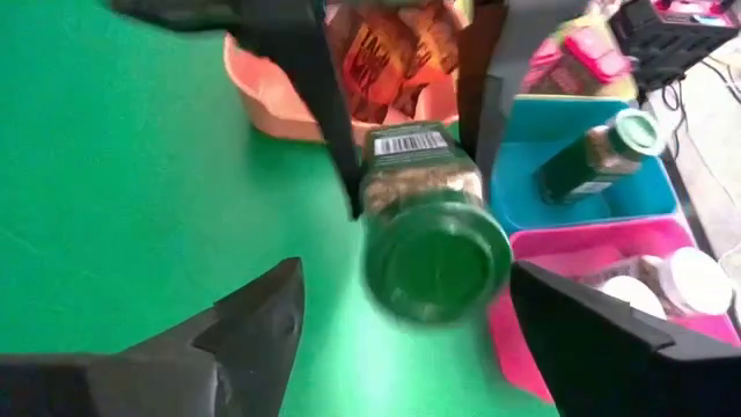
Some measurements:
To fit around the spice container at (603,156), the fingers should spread 5.0 cm.
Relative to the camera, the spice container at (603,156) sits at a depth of 32.3 cm.
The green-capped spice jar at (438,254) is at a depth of 10.4 cm.
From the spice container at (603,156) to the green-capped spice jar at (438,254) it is 29.0 cm.
